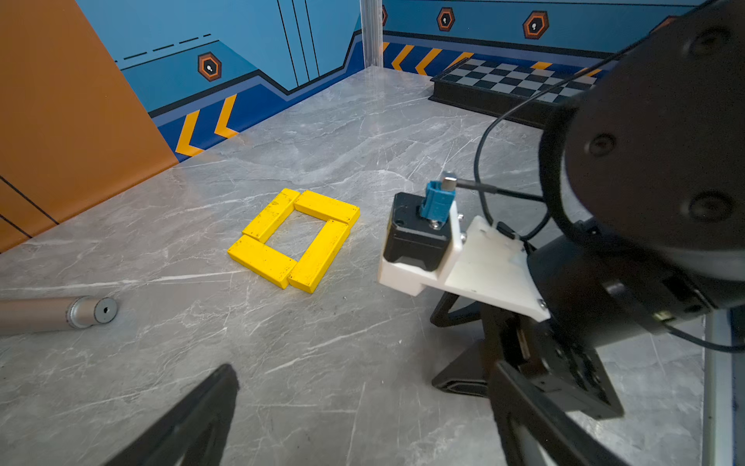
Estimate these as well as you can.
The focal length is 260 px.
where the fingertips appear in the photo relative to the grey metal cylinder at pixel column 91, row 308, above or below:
below
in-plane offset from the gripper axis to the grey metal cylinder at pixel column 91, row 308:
278 millimeters left, 100 millimeters down
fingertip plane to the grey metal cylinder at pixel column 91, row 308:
140 millimeters
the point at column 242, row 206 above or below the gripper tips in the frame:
above
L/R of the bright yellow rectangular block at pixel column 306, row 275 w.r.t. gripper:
left
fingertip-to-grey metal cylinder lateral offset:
278 millimeters left
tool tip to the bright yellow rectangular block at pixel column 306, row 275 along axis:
169 millimeters
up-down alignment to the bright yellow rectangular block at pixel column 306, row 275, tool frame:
83 millimeters down
